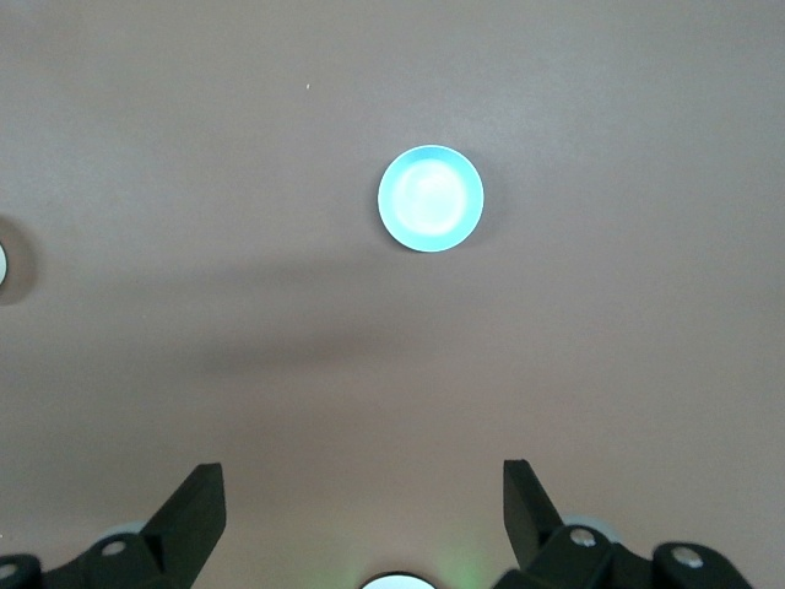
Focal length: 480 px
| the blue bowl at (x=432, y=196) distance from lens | 0.582 metres |
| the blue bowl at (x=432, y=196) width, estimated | 0.121 metres |
